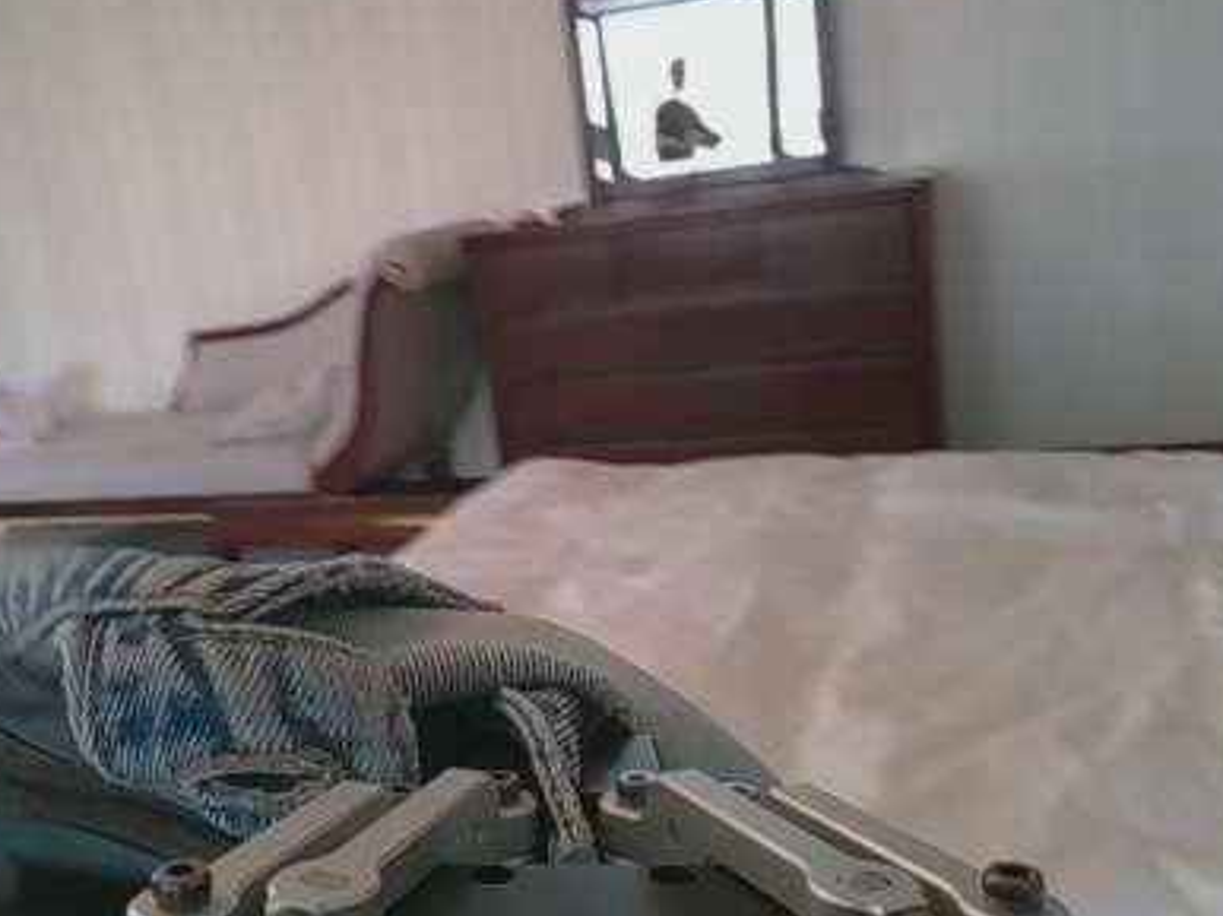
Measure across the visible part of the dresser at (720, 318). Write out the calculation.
Physical size ≈ 111.4 cm
Endpoints: (484, 331), (933, 307)
Size in pixels = √((933 - 484)² + (331 - 307)²) = 450 px
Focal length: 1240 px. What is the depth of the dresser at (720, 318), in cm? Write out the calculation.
Distance from the camera = focal length · physical size / size in pixels = 1240 · 111.4 / 450 = 307.0 cm
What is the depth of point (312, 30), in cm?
372.0
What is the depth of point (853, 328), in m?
2.948
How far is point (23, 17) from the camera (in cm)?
404.8
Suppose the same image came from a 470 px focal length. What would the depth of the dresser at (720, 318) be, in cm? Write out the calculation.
Distance from the camera = focal length · physical size / size in pixels = 470 · 111.4 / 450 = 116.4 cm
